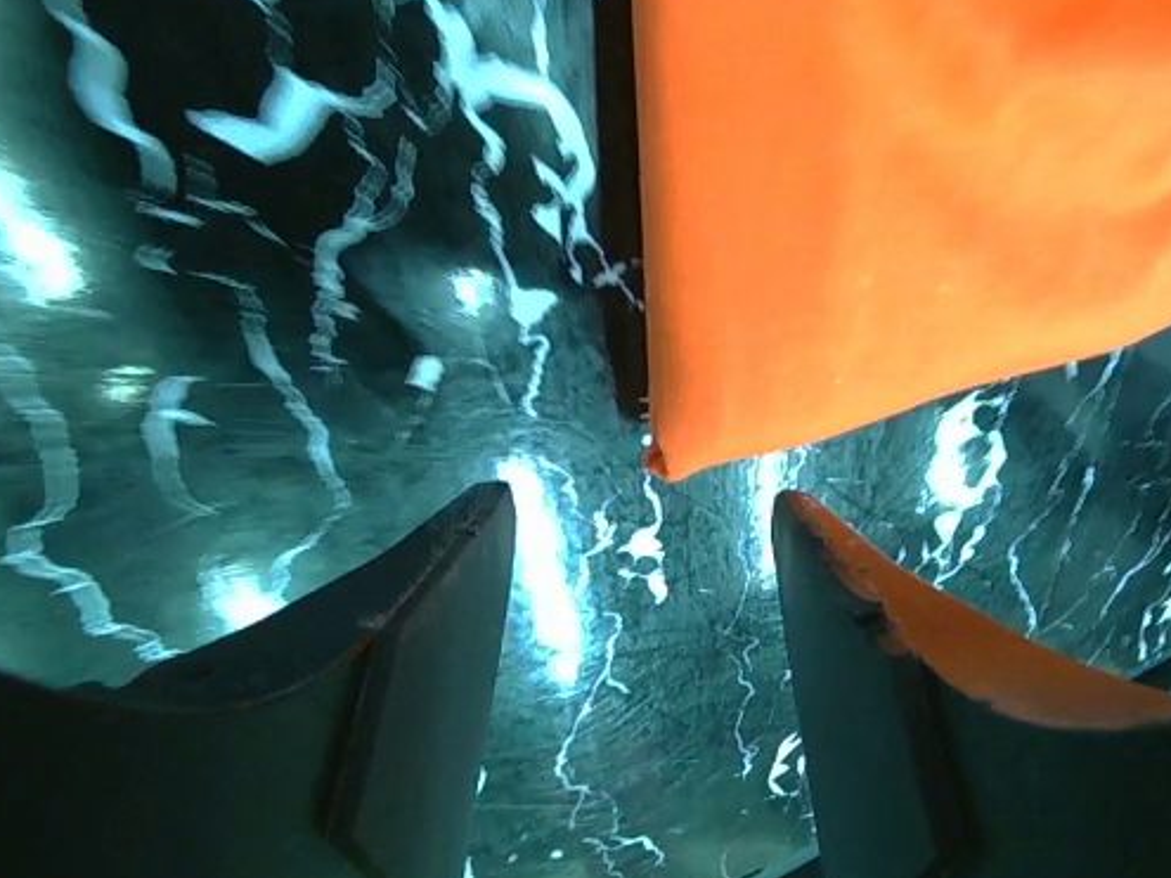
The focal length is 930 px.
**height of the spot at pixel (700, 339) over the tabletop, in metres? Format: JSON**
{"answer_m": 0.017}

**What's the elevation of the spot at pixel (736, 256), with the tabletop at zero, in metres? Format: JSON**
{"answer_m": 0.017}

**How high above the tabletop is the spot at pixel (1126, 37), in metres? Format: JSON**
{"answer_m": 0.024}

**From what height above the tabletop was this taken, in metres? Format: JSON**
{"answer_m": 0.130}

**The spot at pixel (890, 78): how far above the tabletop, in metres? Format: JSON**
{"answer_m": 0.018}

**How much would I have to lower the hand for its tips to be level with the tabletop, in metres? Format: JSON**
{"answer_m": 0.032}

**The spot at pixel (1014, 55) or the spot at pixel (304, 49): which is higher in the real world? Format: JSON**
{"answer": "spot at pixel (1014, 55)"}

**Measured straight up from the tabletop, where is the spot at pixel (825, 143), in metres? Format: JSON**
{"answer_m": 0.018}

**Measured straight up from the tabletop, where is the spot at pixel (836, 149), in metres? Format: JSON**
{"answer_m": 0.018}

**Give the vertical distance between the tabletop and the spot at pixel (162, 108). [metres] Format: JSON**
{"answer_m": 0.000}

